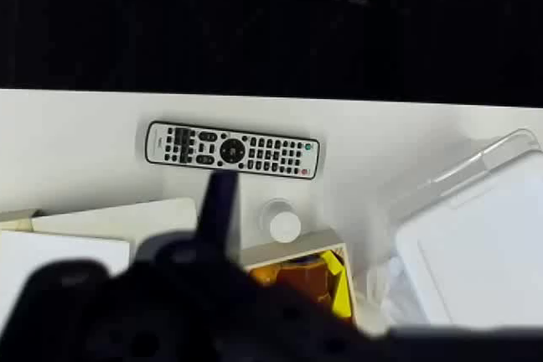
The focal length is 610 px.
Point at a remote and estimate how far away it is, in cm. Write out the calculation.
Location: (180, 144)
Edges: (145, 141), (318, 159)
Apparent span = √((318 − 145)² + (159 − 141)²) = 174 px
Real span ≈ 20.8 cm
Distance = focal length × real span ÷ apparent span = 610 × 20.8 ÷ 174 = 72.9 cm
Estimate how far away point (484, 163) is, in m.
0.74
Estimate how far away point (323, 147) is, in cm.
77.3
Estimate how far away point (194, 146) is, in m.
0.72
